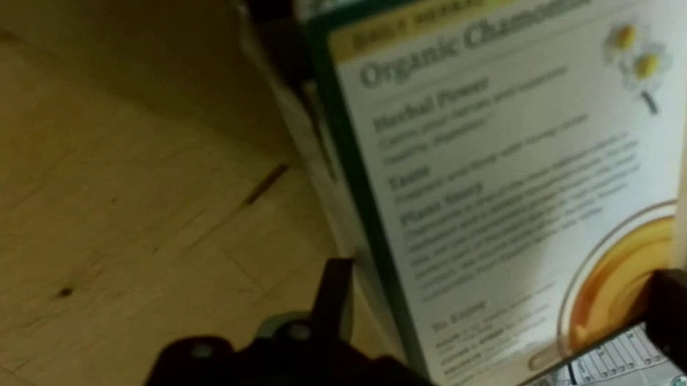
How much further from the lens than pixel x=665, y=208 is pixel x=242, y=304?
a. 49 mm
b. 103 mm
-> a.
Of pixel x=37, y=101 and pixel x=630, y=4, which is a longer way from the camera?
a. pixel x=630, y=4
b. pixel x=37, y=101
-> b.
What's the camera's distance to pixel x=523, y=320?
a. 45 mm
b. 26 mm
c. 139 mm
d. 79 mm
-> c.
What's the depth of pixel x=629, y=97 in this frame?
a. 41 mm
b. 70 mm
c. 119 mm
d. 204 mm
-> c.
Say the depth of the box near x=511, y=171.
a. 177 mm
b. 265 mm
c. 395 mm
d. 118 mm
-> d.
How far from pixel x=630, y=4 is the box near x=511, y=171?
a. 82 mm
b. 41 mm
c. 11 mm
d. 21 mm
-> b.
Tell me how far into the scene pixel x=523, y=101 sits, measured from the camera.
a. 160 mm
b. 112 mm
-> b.
